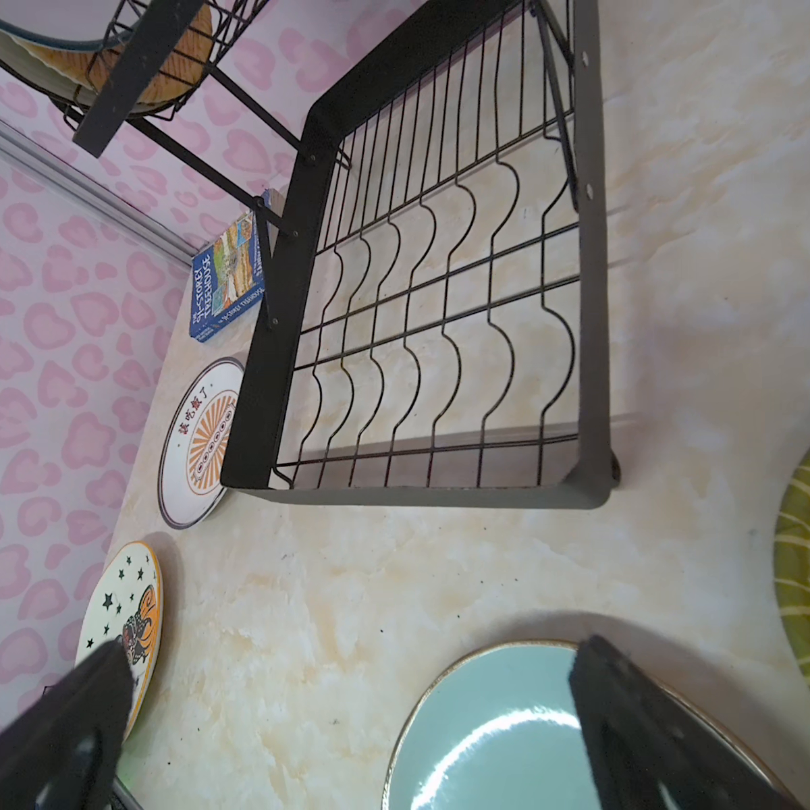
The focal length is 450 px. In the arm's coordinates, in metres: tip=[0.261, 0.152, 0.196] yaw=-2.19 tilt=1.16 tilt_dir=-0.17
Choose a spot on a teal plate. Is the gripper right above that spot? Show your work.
Teal plate: at (492, 740)
Where the gripper would land: (626, 668)
Offset right in the picture ≈ -0.067 m
Offset up in the picture ≈ -0.030 m
Picture right, in the arm's axes = (cos(yaw), sin(yaw)) = (cos(-2.19), sin(-2.19)) = (-0.580, -0.814)
Picture up, in the arm's axes = (-sin(yaw), cos(yaw)) = (0.814, -0.580)
Move = offset right × picture right + offset up × picture up = -0.067 × (-0.580, -0.814) + (-0.030) × (0.814, -0.580) = (0.014, 0.072) m
Target = tip + move = (0.261, 0.152) + (0.014, 0.072) = (0.275, 0.224) m
Length of the move = √(0.014² + 0.072²) = 0.073 m
Lined up (within 0.02 m)? 0.073 ≥ 0.02, so no
